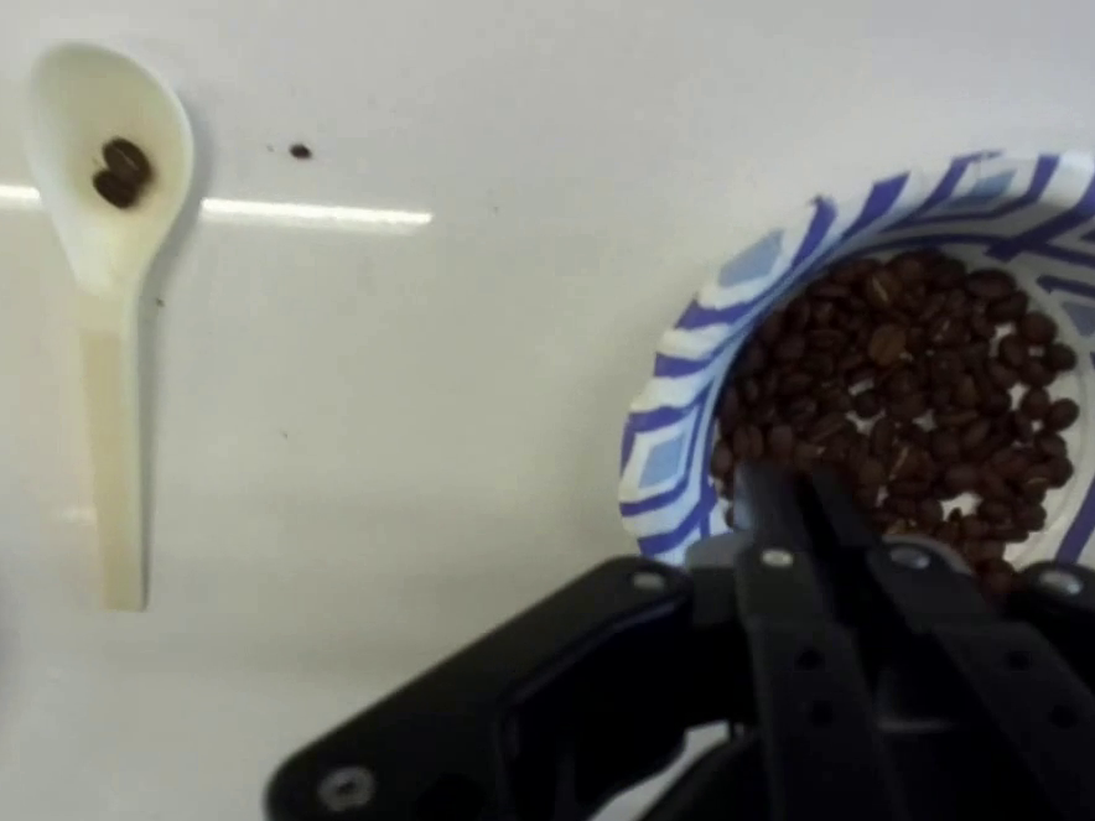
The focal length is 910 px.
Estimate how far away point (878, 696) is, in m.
0.124
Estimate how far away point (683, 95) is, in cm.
21.5
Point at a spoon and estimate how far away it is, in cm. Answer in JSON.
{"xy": [99, 100], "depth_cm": 20.4}
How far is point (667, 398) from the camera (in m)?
0.201
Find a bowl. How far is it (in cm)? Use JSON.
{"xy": [1046, 216], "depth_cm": 19.8}
